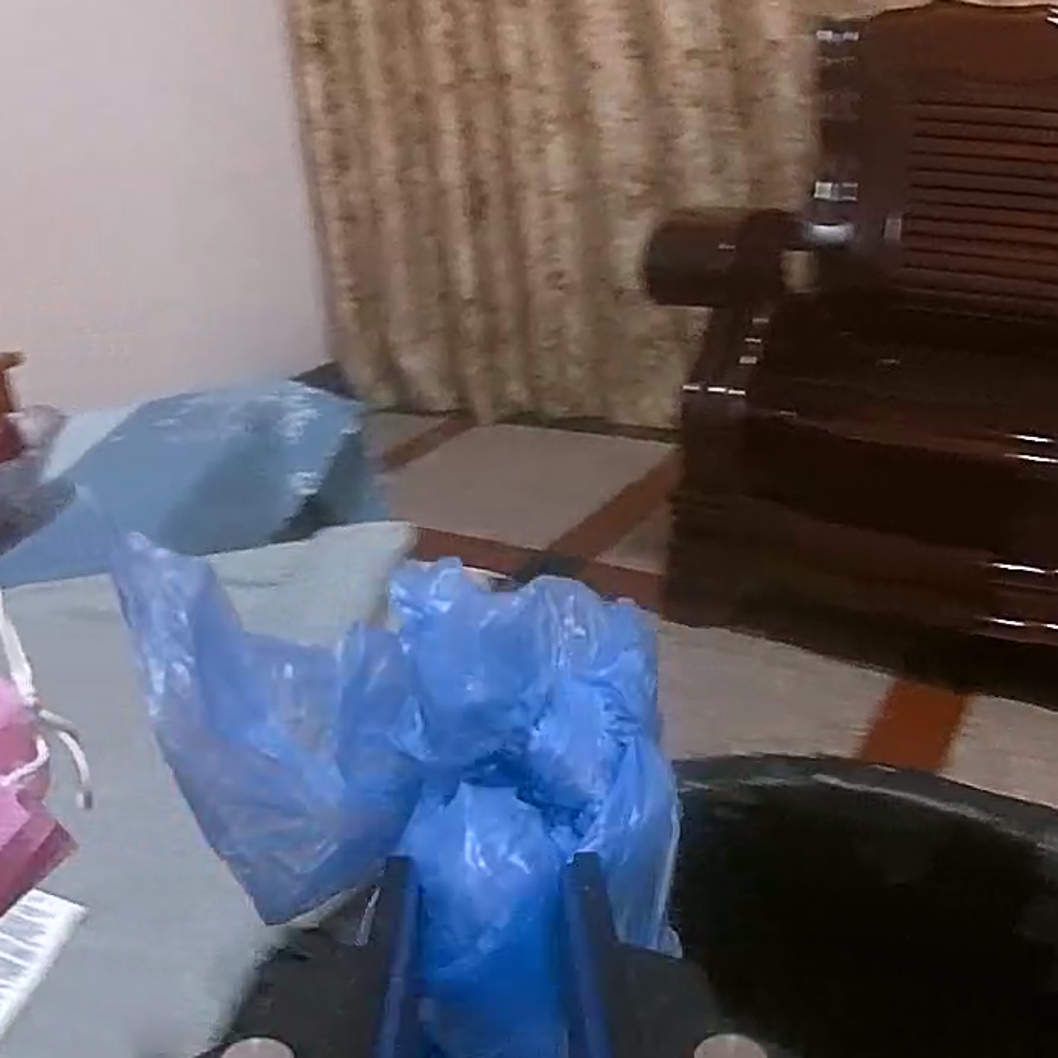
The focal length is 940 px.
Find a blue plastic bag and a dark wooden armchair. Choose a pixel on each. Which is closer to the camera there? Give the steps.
Blue plastic bag: at (490, 736), depth ≈ 12.4 cm
Dark wooden armchair: at (956, 391), depth ≈ 127.4 cm
Depths: 12.4 < 127.4
Closer: blue plastic bag
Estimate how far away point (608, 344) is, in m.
2.277
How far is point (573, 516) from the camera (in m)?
1.930
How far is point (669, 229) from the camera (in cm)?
122.6
